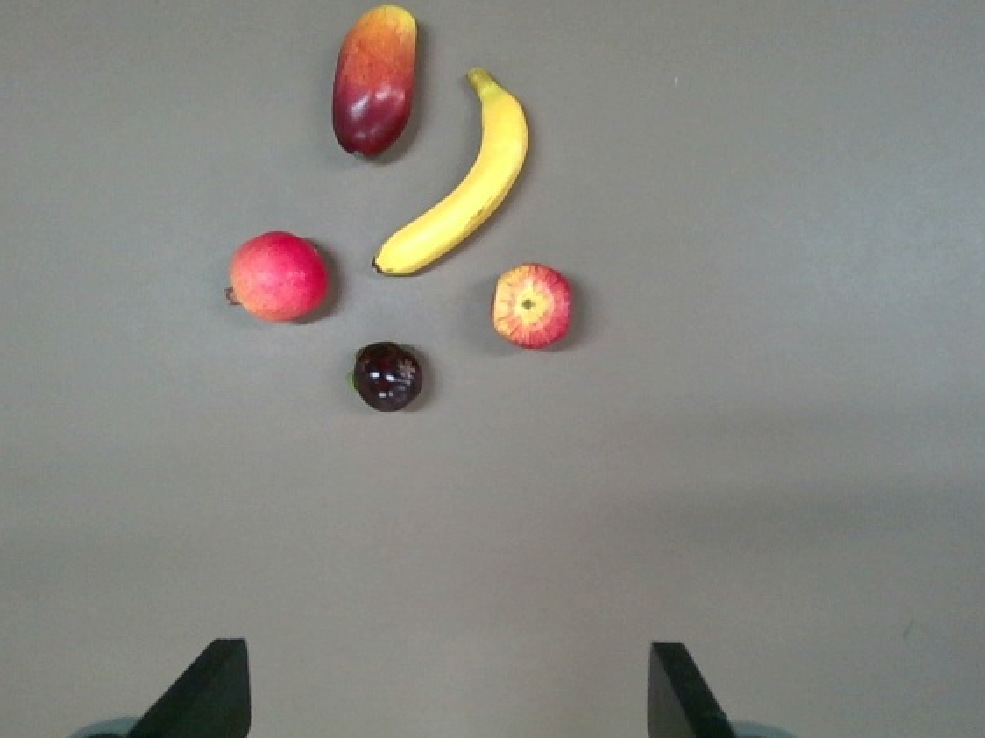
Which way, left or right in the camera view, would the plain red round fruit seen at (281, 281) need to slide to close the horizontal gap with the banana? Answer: right
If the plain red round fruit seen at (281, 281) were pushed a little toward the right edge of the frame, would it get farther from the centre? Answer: no
